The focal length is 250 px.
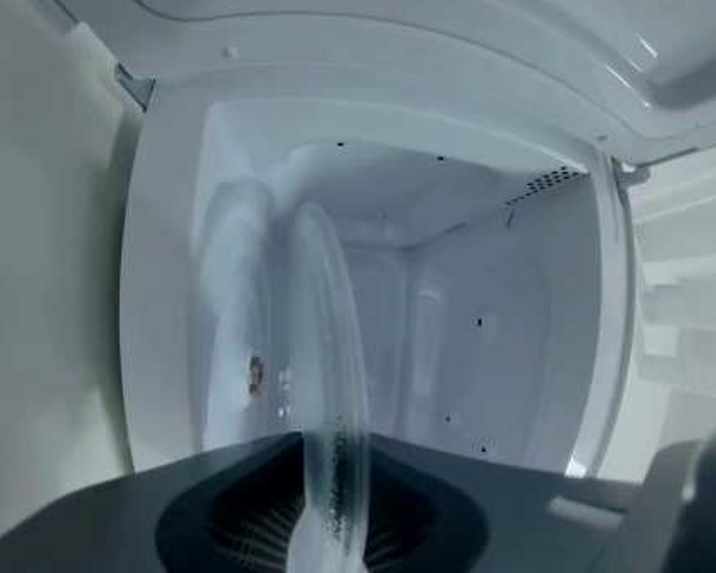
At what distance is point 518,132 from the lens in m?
0.094

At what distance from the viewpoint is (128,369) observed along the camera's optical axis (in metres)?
0.065

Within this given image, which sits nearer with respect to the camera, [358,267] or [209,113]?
[209,113]

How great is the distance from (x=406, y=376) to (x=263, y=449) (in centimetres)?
28.6

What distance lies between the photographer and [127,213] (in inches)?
2.63

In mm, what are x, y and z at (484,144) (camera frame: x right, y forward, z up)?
(57, 103, 63)

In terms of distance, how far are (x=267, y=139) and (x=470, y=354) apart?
235 mm

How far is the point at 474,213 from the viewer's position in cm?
19.3

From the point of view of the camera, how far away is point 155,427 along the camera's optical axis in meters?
0.066

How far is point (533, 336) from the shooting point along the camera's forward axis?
0.146 meters

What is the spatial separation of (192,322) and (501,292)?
199 millimetres

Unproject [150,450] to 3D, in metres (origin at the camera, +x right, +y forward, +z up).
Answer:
(-0.076, 0.064, -0.061)

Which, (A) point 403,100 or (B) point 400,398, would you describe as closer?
(A) point 403,100

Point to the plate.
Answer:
(331, 376)

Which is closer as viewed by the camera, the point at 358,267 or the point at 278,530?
the point at 278,530

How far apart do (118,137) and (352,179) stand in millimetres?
150

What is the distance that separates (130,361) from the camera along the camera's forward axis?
0.213 ft

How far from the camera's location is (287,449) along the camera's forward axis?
7.7 centimetres
